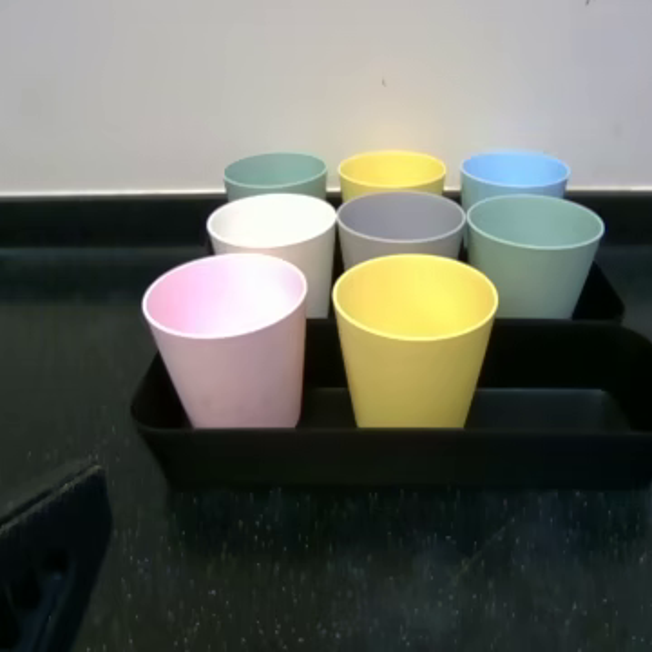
Not the length, the width: how wide is the pink cup? I need it in cm. A rough figure will do.
=> 7 cm
